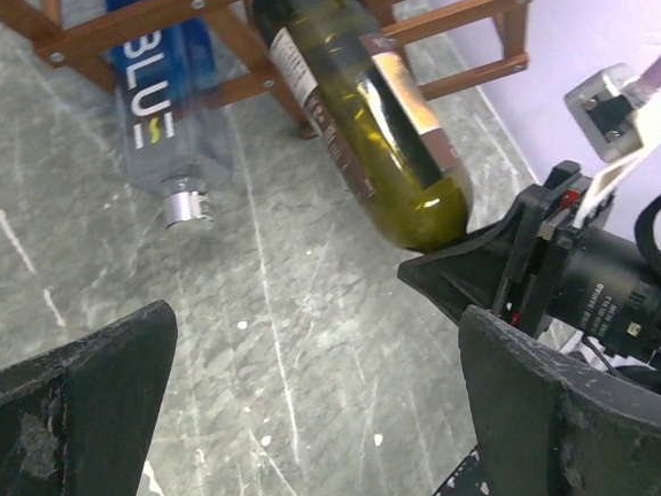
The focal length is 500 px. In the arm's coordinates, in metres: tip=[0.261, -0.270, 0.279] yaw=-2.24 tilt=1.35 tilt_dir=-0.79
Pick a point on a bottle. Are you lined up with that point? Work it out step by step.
Bottle: at (339, 62)
Where the gripper would land if it went straight down: (146, 407)
Offset right in the image ≈ 0.052 m
Offset up in the image ≈ 0.197 m
Image right, in the arm's axes = (cos(yaw), sin(yaw)) = (cos(-2.24), sin(-2.24)) = (-0.620, -0.784)
Image up, in the arm's axes = (-sin(yaw), cos(yaw)) = (0.784, -0.620)
Move = offset right × image right + offset up × image up = 0.052 × (-0.620, -0.784) + 0.197 × (0.784, -0.620) = (0.122, -0.163) m
Target = tip + move = (0.261, -0.270) + (0.122, -0.163) = (0.383, -0.433) m
Length of the move = √(0.122² + (-0.163)²) = 0.204 m
Lined up (within 0.02 m)? 0.204 ≥ 0.02, so no
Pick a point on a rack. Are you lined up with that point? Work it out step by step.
Rack: at (68, 47)
Where the gripper would land if it went straight down: (146, 407)
Offset right in the image ≈ -0.103 m
Offset up in the image ≈ 0.211 m
Image right, in the arm's axes = (cos(yaw), sin(yaw)) = (cos(-2.24), sin(-2.24)) = (-0.620, -0.784)
Image up, in the arm's axes = (-sin(yaw), cos(yaw)) = (0.784, -0.620)
Move = offset right × image right + offset up × image up = -0.103 × (-0.620, -0.784) + 0.211 × (0.784, -0.620) = (0.229, -0.050) m
Target = tip + move = (0.261, -0.270) + (0.229, -0.050) = (0.490, -0.320) m
Length of the move = √(0.229² + (-0.050)²) = 0.234 m
Lined up (within 0.02 m)? 0.234 ≥ 0.02, so no
